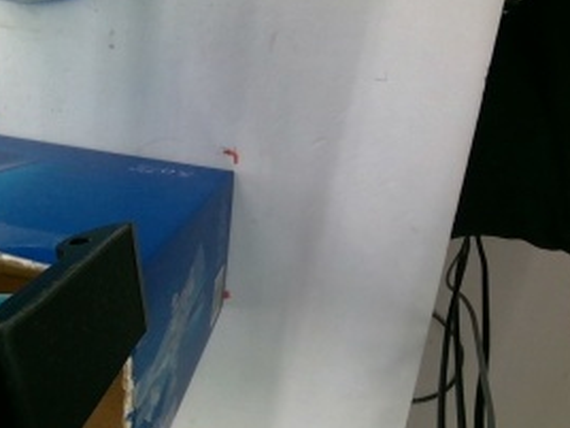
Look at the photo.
Q: Pick the farther one: the point at x=258, y=173 or the box @ x=64, y=199.
A: The point at x=258, y=173.
Q: Where along the depth axis is the white sheet @ x=349, y=237, counting from the camera, in cm?
A: 29.8 cm.
Q: Which is closer: the point at x=558, y=20, the point at x=135, y=209?
A: The point at x=135, y=209.
Q: Give me the range from the camera to the point at x=245, y=62. (in cm)
A: 27.6 cm.
Q: For the point at x=224, y=69 and the point at x=230, y=350, which is farther from the camera?
A: The point at x=230, y=350.
Q: What's the distance to the point at x=343, y=407 from the camera position, in cm?
A: 33.2 cm.
